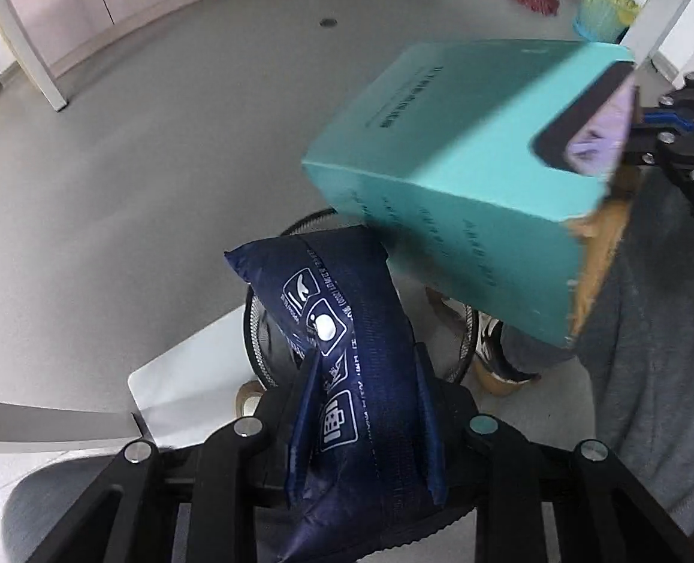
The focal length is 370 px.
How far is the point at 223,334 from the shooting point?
1.821 feet

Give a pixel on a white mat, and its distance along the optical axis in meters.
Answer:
(187, 379), 0.529 meters

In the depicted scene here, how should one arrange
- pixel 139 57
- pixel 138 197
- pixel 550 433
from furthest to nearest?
pixel 139 57
pixel 138 197
pixel 550 433

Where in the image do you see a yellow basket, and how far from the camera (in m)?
(606,8), 0.850 m

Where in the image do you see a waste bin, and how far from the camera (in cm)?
(255, 326), 33.1 cm

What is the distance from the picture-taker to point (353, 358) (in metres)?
0.103

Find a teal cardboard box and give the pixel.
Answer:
[461, 175]

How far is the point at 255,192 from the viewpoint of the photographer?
0.653 m

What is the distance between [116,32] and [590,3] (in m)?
1.769

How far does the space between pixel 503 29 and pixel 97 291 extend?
4.531 feet

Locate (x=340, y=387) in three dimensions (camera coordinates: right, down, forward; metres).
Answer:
(-0.002, 0.029, 0.100)

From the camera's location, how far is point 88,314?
572 millimetres

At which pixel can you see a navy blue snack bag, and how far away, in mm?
(343, 319), 110 mm

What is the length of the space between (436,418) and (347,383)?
2.7 centimetres

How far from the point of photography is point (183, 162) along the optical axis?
2.230 feet

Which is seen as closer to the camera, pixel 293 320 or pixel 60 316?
pixel 293 320

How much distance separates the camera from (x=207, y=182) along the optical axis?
0.662 metres

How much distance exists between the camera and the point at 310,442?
0.087 meters

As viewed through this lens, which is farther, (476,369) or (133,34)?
(133,34)

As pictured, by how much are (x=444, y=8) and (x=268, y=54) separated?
635 mm

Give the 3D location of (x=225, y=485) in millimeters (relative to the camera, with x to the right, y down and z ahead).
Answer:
(-24, 39, 61)

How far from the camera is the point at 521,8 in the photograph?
104.6cm
